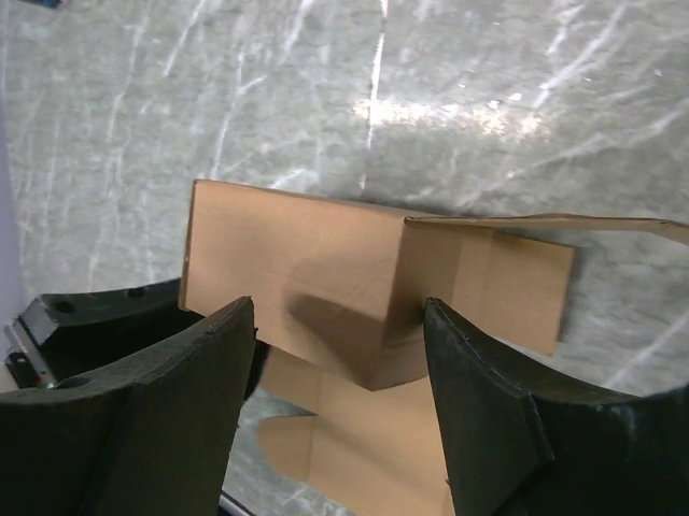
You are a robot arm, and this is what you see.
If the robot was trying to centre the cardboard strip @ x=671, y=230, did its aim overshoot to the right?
no
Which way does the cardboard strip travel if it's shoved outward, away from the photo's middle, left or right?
right
